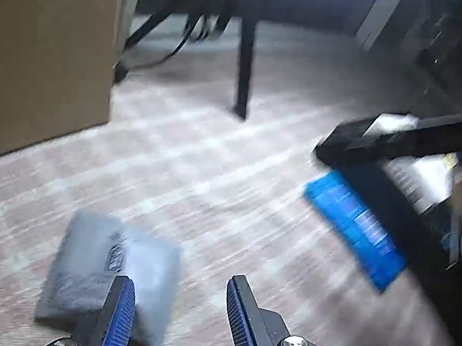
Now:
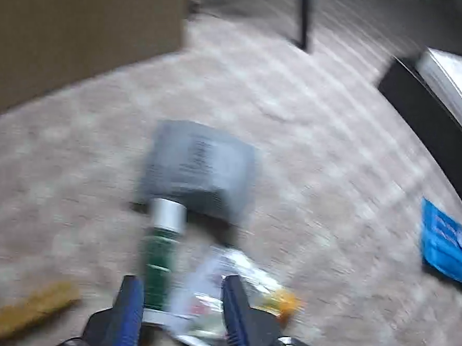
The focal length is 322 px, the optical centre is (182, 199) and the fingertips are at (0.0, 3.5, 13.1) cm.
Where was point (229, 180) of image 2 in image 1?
[146, 293]
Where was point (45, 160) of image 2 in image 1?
out of view
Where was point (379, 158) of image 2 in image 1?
[320, 242]
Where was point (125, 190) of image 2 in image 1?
[30, 302]
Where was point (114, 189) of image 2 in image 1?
[18, 299]
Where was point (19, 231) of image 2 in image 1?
out of view
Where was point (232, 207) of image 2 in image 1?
[150, 329]
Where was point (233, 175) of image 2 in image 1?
[151, 286]
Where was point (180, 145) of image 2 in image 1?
[94, 246]
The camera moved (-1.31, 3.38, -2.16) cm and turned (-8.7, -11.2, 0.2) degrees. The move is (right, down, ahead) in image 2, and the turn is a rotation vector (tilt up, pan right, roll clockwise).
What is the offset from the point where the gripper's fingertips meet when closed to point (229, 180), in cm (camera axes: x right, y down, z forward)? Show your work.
Same point in image 1: (146, 293)
Lens distortion: small
Corrected for the turn = (146, 293) rotated by (8.7, 11.2, -0.2) degrees = (210, 242)
Disparity in y = 242 − 180 = 62 px
Pixels from centre = 242 − 199 = 43 px
Depth = (focal length × move down − pixels from centre × move ahead) / disparity = (322 × 3.38 − 43 × (-2.16)) / 62 = (1088.36 − (-92.88)) / 62 = 1181.24 / 62 = 19.1 cm
Right of the camera = (x − centre x) × depth / focal length = (229 − 182) × 19.1 / 322 = 2.8 cm
Down from the camera = (y − centre y) × depth / focal length = (180 − 199) × 19.1 / 322 = -1.1 cm
Offset = (right, down, depth) − fingertips = (2.8, -1.1, 19.1) − (0.0, 3.5, 13.1) = (2.8, -4.6, 6.0) cm
Is that point where the fingertips would close? no
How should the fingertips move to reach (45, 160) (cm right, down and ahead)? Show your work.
Same point in image 1: out of view, so can't triangulate
Depth ≈ 18.9 cm
Right of the camera ≈ -8.6 cm
Down from the camera ≈ -2.4 cm
Offset = (right, down, depth) − fingertips = (-8.6, -2.4, 18.9) − (0.0, 3.5, 13.1) = (-8.6, -5.9, 5.8) cm
Is that point where the fingertips would close? no
